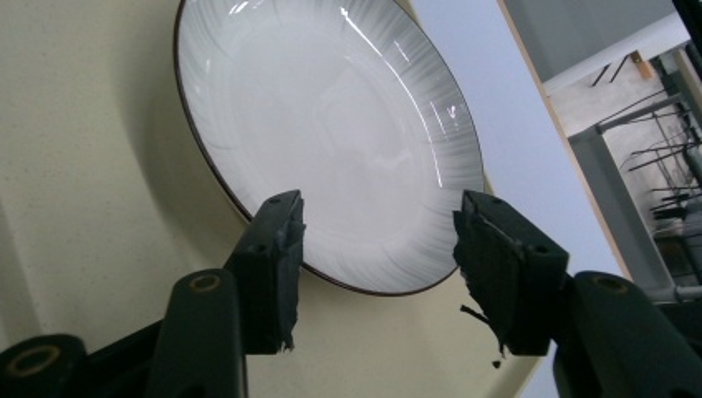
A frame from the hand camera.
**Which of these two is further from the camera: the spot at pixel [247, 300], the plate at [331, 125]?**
The plate at [331, 125].

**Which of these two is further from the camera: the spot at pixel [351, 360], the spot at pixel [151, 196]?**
The spot at pixel [351, 360].

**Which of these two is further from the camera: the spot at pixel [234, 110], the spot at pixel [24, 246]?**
The spot at pixel [234, 110].

